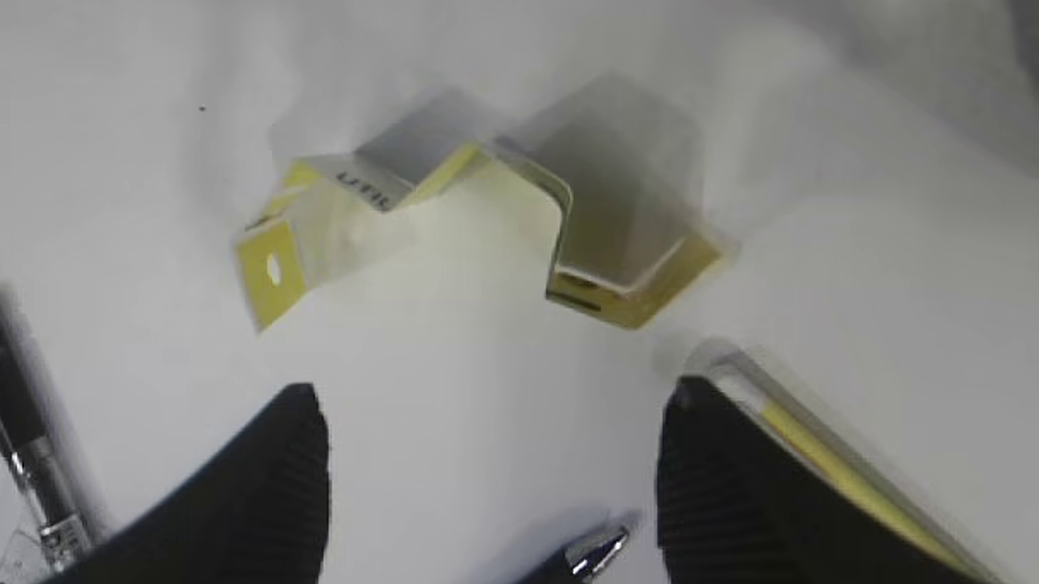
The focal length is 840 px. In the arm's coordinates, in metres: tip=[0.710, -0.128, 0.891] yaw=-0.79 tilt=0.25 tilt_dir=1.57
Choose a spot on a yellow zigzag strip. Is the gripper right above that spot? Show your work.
Yellow zigzag strip: pixel (615, 302)
Going straight down, the gripper lands at: (545, 236)
Gap right in the image ≈ 0.018 m
Gap up in the image ≈ -0.010 m
Image right, in the arm's axes = (cos(yaw), sin(yaw)) = (cos(-0.79), sin(-0.79)) = (0.704, -0.710)
Image up, in the arm's axes = (-sin(yaw), cos(yaw)) = (0.710, 0.704)
Move = gap right × image right + gap up × image up = 0.018 × (0.704, -0.710) + (-0.010) × (0.710, 0.704) = (0.006, -0.020) m
New position = tip + move = (0.710, -0.128) + (0.006, -0.020) = (0.716, -0.148) m
Distance to move = √(0.006² + (-0.020)²) = 0.021 m
Lined up (within 0.02 m)? 0.021 ≥ 0.02, so no
